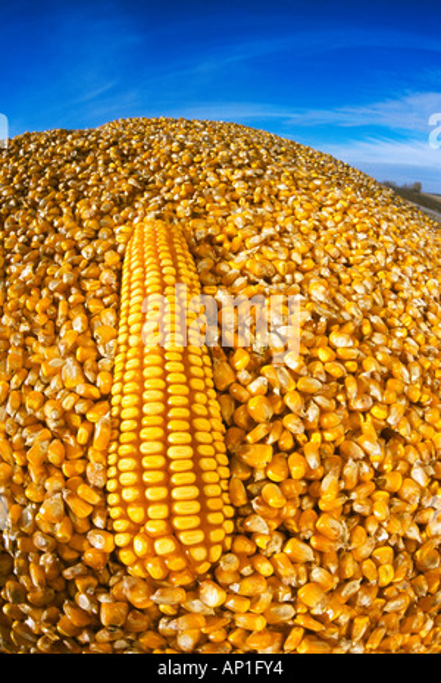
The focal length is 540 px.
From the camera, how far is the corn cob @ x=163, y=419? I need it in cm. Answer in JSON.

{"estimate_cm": 24.2}

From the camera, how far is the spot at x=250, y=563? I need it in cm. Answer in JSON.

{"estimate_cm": 23.6}

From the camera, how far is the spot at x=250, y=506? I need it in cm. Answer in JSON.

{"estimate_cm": 25.0}

